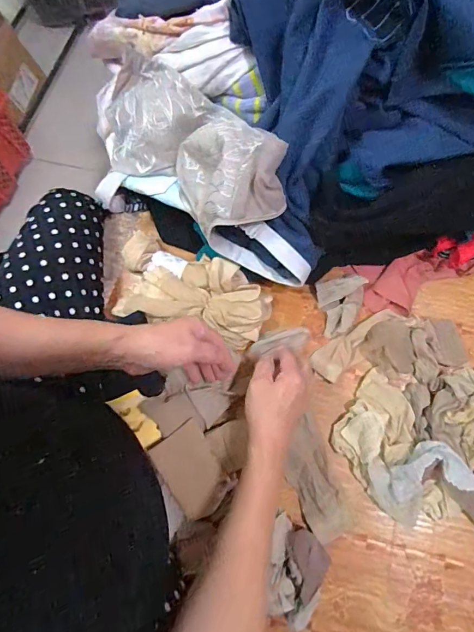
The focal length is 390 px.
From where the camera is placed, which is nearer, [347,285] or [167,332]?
[167,332]

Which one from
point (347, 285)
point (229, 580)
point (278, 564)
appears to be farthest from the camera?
point (347, 285)

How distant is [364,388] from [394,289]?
0.16 metres

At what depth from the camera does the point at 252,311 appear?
0.56m

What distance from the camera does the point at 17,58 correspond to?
1.18 metres

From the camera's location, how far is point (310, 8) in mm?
404

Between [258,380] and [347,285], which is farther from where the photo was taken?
[347,285]

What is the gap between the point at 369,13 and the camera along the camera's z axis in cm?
40.0

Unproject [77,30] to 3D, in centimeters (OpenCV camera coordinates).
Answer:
(-54.4, -99.9, 132.6)

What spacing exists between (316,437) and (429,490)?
0.16 meters

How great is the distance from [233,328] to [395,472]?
27.9cm

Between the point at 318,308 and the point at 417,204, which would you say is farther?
the point at 318,308

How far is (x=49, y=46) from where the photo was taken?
139.5cm

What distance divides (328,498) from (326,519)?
23mm

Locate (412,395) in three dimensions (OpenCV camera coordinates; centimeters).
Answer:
(25.0, 10.8, 53.9)

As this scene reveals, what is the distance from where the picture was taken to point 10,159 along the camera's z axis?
107.5 centimetres

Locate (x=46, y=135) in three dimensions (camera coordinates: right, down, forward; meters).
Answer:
(-0.581, -0.577, 1.260)

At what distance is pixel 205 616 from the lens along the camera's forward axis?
1.214ft

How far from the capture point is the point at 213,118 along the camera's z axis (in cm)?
52.5

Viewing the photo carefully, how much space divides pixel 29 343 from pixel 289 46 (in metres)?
0.44

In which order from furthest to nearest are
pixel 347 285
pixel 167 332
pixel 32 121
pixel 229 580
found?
1. pixel 32 121
2. pixel 347 285
3. pixel 167 332
4. pixel 229 580

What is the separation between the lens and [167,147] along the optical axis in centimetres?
52.7

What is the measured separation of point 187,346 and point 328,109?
330 millimetres
